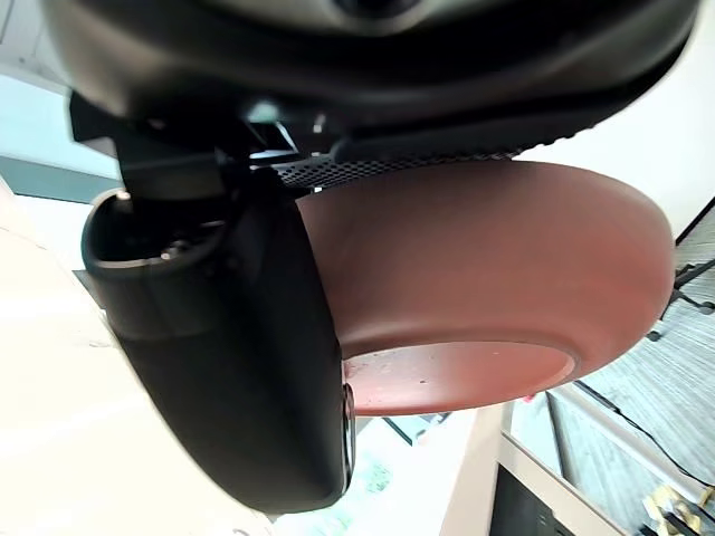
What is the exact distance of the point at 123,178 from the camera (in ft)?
0.153

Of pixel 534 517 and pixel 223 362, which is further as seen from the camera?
pixel 534 517

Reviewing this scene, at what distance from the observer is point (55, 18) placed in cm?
4.2

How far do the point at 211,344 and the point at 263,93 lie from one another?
3.7 centimetres

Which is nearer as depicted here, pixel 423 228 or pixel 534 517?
pixel 423 228

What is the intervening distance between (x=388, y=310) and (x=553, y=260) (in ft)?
0.130

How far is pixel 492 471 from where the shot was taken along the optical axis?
1.284 ft

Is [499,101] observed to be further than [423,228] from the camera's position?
No

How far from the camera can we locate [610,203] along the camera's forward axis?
80 mm

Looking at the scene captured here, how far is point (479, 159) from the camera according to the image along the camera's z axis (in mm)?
71

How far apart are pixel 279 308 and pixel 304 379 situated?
1.6 centimetres

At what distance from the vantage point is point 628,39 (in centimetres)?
4.3

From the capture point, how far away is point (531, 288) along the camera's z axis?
0.077 metres

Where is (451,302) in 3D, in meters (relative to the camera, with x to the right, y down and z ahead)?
(0.019, 0.006, 0.075)

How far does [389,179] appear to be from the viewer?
7.6 centimetres

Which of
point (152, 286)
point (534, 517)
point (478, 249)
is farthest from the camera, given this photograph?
point (534, 517)

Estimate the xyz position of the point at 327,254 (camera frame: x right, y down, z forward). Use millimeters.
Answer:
(-9, -4, 76)

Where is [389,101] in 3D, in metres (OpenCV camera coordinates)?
(0.003, -0.024, 0.047)

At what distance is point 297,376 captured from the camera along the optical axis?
0.061 m

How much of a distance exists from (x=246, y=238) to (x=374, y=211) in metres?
0.035

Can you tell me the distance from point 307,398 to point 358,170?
49mm

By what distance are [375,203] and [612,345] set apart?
0.077 metres

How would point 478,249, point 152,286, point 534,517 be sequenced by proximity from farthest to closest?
point 534,517
point 478,249
point 152,286
